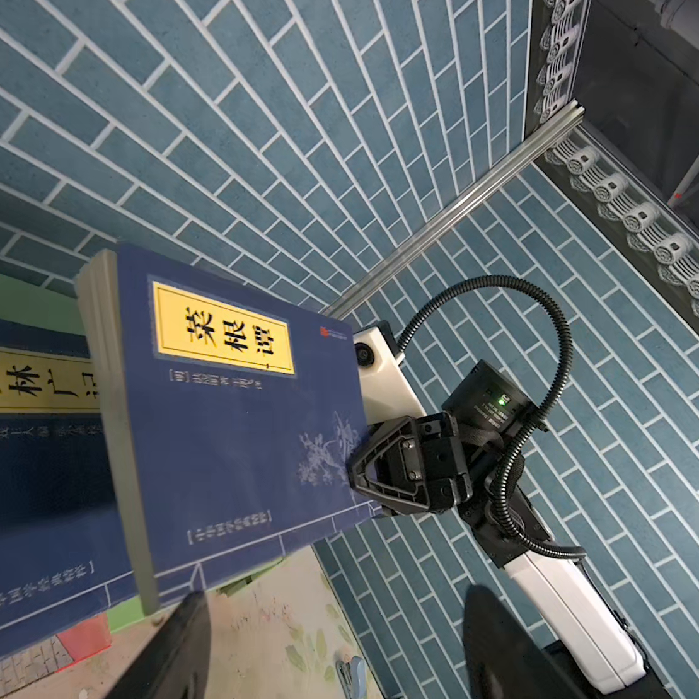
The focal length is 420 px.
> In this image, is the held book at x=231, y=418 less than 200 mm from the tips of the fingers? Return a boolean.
true
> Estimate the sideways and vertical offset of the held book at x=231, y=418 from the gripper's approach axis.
46 mm to the left, 23 mm down
